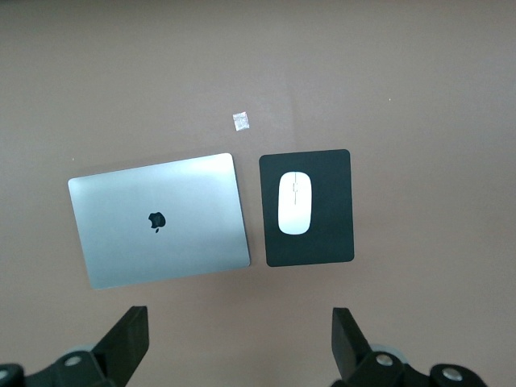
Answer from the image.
Answer false or true: the laptop would be the longer one if set beside the mouse.
Answer:
true
If the arm must approach the mouse from the side without crossing over the laptop in the image, should it come from the left or right?
Answer:
right
Which way, right or left in the camera's view, would the laptop move if kicked on the side turned toward the mouse?
Answer:
left
Suppose a drawer is sized exactly for the mouse. Could the laptop go in it?
Answer:
no
